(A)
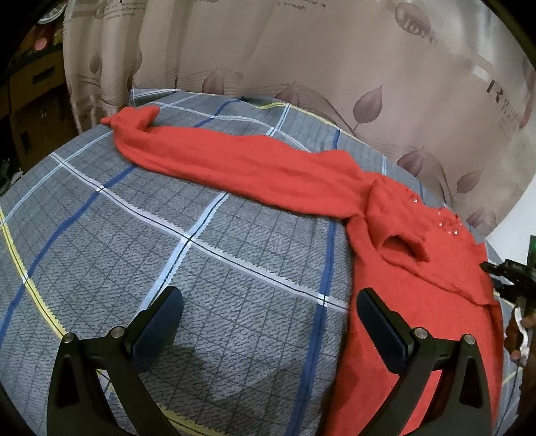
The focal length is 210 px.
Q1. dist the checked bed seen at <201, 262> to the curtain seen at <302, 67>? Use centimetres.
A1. Approximately 37.1 centimetres

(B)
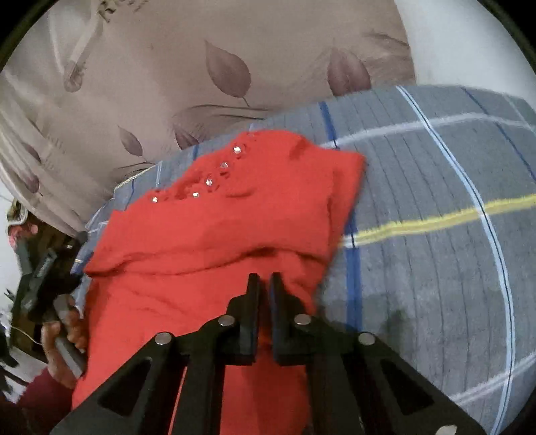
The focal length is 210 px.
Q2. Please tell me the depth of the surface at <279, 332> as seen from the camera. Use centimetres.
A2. Approximately 7.4 centimetres

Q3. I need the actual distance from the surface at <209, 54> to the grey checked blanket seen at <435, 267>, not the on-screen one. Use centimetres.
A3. Approximately 30.1 centimetres

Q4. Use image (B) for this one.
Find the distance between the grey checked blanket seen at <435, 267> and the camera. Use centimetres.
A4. Approximately 8.8 centimetres

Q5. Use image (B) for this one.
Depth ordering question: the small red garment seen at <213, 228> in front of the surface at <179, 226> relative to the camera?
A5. Yes

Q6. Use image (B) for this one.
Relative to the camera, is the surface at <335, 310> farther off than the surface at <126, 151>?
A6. No

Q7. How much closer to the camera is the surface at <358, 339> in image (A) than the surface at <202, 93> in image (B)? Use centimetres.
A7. 12.0 centimetres

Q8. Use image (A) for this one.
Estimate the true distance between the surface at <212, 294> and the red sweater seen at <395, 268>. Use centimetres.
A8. Approximately 16.5 centimetres

